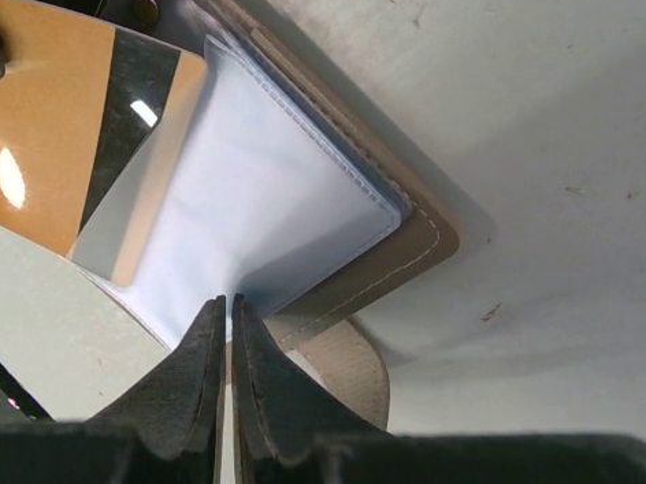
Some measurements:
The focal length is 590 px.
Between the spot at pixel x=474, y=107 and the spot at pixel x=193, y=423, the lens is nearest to the spot at pixel x=193, y=423.
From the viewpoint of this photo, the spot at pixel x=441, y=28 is ten centimetres away.
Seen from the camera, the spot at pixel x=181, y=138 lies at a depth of thirteen centimetres.
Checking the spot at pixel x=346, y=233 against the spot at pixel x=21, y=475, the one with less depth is the spot at pixel x=21, y=475.
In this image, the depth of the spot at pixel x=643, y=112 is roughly ten centimetres.
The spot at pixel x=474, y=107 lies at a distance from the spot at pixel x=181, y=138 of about six centimetres.
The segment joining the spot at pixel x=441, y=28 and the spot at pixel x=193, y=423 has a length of eight centimetres.
